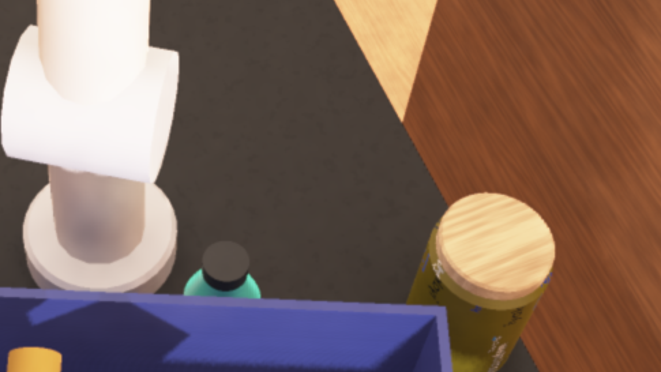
The camera sees the jar seen at 484,278 at a depth of 79.5 cm.
The distance from the camera to the surface at 41,160 comes out to 76.4 cm.
The distance between the lens and the surface at 453,145 is 149.1 cm.
Of the surface at 563,292 and the surface at 237,368, the more remote from the camera is the surface at 563,292.
Going straight from the surface at 237,368 to the jar seen at 484,278 covers 17.4 cm.
